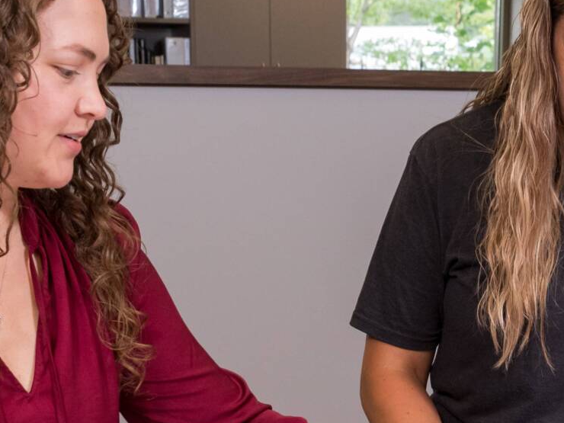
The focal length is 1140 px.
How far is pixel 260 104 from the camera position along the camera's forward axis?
2.51 m

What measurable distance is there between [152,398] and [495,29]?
296 inches

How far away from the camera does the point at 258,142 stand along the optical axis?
2.52 meters

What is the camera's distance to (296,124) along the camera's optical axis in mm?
2535

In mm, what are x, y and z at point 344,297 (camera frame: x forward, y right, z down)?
(2632, 145, 199)

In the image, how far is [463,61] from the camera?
849 centimetres

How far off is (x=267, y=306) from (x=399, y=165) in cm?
44

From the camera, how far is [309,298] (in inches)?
103

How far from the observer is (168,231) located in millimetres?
2504

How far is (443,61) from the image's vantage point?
8.50m

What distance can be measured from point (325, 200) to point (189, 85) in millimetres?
393

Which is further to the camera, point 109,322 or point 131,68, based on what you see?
point 131,68

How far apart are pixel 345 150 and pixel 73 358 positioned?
144 cm

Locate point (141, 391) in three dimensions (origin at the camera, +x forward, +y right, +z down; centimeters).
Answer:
(129, -15, 20)

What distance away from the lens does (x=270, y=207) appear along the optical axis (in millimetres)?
2554

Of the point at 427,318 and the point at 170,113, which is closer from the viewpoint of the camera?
the point at 427,318

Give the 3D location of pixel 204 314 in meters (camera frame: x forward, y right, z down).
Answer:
(2.57, -0.17, 0.23)

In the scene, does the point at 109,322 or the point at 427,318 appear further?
the point at 427,318

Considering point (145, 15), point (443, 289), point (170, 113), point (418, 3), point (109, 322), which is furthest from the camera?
point (418, 3)

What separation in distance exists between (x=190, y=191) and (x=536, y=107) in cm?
123

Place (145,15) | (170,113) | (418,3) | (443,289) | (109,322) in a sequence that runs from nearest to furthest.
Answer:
(109,322)
(443,289)
(170,113)
(145,15)
(418,3)

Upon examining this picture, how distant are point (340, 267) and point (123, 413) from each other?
1.36m

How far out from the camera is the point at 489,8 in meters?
8.43
